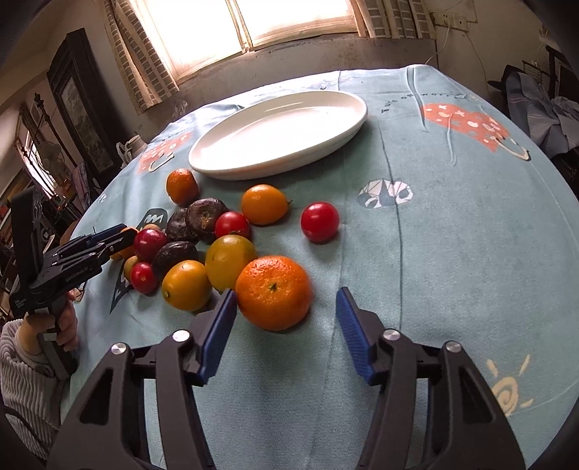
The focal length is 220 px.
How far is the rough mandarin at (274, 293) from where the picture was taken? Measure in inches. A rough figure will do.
About 4 in.
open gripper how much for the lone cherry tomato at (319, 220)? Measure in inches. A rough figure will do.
About 1 in.
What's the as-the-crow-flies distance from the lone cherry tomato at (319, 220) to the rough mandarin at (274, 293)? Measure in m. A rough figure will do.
About 0.06 m.
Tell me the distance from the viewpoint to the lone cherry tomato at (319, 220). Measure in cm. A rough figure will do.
About 15 cm.
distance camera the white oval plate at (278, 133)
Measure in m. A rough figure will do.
About 0.30 m.
